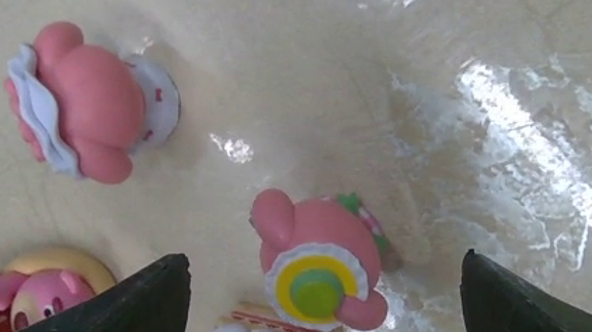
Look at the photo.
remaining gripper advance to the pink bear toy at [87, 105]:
2.3 in
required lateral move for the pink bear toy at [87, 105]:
left
